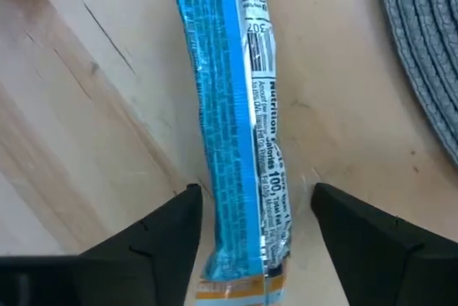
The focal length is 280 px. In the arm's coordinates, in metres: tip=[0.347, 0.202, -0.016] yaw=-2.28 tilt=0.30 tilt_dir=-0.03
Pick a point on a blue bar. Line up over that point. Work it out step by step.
Blue bar: pixel (237, 135)
Spot straight below the gripper: (267, 199)
Offset right in the image ≈ -0.006 m
Offset up in the image ≈ 0.027 m
Image right, in the arm's axes = (cos(yaw), sin(yaw)) = (cos(-2.28), sin(-2.28)) = (-0.651, -0.759)
Image up, in the arm's axes = (-sin(yaw), cos(yaw)) = (0.759, -0.651)
Move = offset right * image right + offset up * image up = -0.006 * (-0.651, -0.759) + 0.027 * (0.759, -0.651) = (0.024, -0.013) m
New position = tip + move = (0.347, 0.202) + (0.024, -0.013) = (0.371, 0.189) m
Length of the move = sqrt(0.024^2 + (-0.013)^2) = 0.027 m
Lined up before moving (within 0.02 m)? 0.027 >= 0.02, so no
